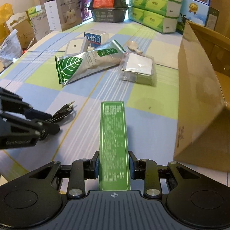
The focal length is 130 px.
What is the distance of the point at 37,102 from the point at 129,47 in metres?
0.301

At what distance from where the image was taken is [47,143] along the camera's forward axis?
0.199 meters

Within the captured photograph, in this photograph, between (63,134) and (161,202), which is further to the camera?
(63,134)

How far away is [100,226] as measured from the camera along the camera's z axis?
3.5cm

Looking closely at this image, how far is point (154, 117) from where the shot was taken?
22.8cm

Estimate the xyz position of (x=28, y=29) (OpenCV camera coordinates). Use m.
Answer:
(-0.784, -0.797, 0.830)

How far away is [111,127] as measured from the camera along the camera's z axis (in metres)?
0.126

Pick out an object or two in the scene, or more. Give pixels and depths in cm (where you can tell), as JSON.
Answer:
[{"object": "open cardboard box", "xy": [203, 106], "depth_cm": 11.8}, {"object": "clear packet", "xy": [137, 69]}, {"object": "white spoon", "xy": [133, 46], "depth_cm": 36.9}, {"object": "blue-and-white pack", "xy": [95, 38], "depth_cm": 34.7}, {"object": "cable", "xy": [63, 113]}, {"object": "silver leaf-print pouch", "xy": [82, 65], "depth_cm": 28.1}]

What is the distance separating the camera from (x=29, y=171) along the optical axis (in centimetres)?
16.9

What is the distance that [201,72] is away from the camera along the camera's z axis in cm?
13.3

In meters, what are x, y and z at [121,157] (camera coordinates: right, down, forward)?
(0.006, 0.036, 0.109)

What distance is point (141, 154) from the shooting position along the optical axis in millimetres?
188

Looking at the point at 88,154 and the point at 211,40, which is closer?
the point at 88,154

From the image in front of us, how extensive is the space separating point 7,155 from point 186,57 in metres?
0.404

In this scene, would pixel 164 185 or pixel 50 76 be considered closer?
pixel 164 185

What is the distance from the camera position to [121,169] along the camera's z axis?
0.103 metres

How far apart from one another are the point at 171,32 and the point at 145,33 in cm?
14.2

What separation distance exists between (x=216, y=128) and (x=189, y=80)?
120mm
